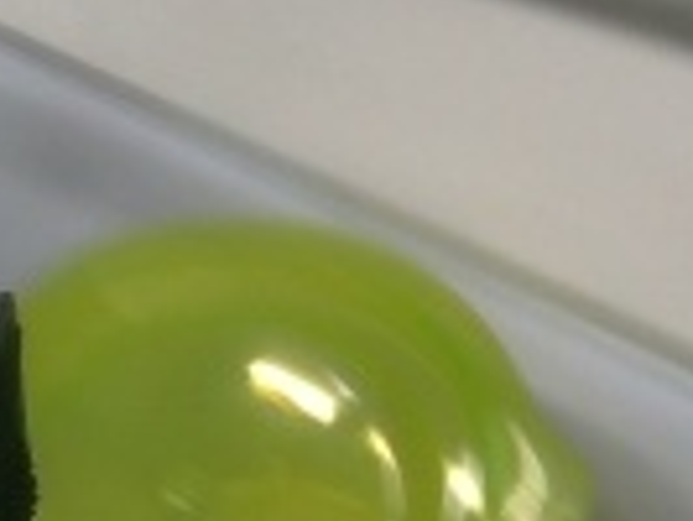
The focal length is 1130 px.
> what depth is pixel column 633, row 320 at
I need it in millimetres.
approx. 232 millimetres
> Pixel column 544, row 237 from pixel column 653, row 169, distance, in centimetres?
approx. 3.1 centimetres
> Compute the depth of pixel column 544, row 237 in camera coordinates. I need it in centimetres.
approx. 24.9 centimetres
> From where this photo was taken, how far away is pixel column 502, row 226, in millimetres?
approx. 254 millimetres
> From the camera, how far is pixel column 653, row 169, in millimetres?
approx. 256 millimetres
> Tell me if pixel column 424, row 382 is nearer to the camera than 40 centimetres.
yep
